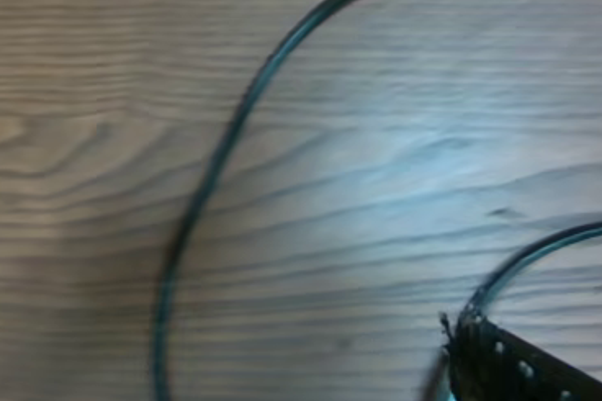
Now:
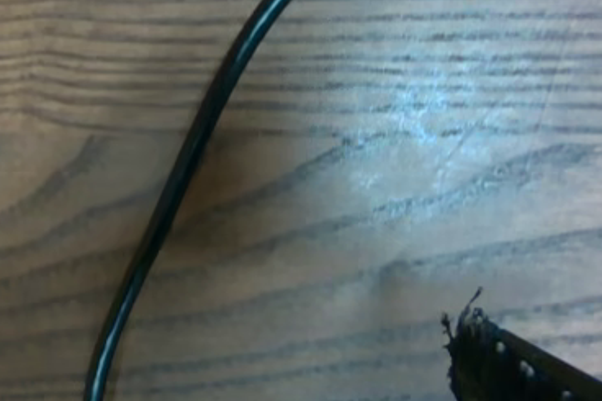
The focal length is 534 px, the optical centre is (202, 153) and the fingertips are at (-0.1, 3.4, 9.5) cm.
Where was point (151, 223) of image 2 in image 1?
[202, 181]
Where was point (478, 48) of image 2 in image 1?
[407, 78]
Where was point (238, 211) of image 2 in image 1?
[260, 173]
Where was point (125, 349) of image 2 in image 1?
[184, 260]
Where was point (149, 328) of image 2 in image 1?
[201, 246]
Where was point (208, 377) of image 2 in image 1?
[237, 277]
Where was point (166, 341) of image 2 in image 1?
[211, 254]
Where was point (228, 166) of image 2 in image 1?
[254, 145]
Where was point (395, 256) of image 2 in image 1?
[355, 202]
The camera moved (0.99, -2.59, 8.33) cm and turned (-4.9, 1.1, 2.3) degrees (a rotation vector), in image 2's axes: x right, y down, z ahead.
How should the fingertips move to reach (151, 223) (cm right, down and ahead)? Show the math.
Match in image 1: (202, 181)
Lens distortion: small
With the camera's turn undone = (202, 181) rotated by (4.9, -1.1, -2.3) degrees = (192, 135)
Disparity in y = 135 - 223 = -88 px
Pixels from centre = 135 - 153 = -18 px
Depth = (focal length * move down - pixels from centre * move ahead) / disparity = (534 * (-2.59) - (-18) * 8.33) / (-88) = (-1383.06 - (-149.94)) / (-88) = -1233.12 / (-88) = 14.0 cm
Right of the camera = (x - centre x) * depth / focal length = (151 - 202) * 14.0 / 534 = -1.3 cm
Down from the camera = (y - centre y) * depth / focal length = (223 - 153) * 14.0 / 534 = 1.8 cm
Offset = (right, down, depth) - fingertips = (-1.3, 1.8, 14.0) - (-0.1, 3.4, 9.5) = (-1.2, -1.6, 4.5) cm
Is that point where the fingertips would close? no
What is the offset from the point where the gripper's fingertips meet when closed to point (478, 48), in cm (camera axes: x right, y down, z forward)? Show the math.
Match in image 1: (407, 78)
Lens distortion: small
With the camera's turn undone = (407, 78) rotated by (4.9, -1.1, -2.3) degrees = (394, 23)
Disparity in x = 394 - 478 = -84 px
Pixels from centre = 394 - 202 = 192 px
Depth = (focal length * move right - pixels from centre * move ahead) / disparity = (534 * 0.99 - 192 * 8.33) / (-84) = (528.66 - 1599.36) / (-84) = -1070.7 / (-84) = 12.7 cm
Right of the camera = (x - centre x) * depth / focal length = (478 - 202) * 12.7 / 534 = 6.6 cm
Down from the camera = (y - centre y) * depth / focal length = (48 - 153) * 12.7 / 534 = -2.5 cm
Offset = (right, down, depth) - fingertips = (6.6, -2.5, 12.7) - (-0.1, 3.4, 9.5) = (6.7, -5.9, 3.2) cm
Is that point where the fingertips would close? no
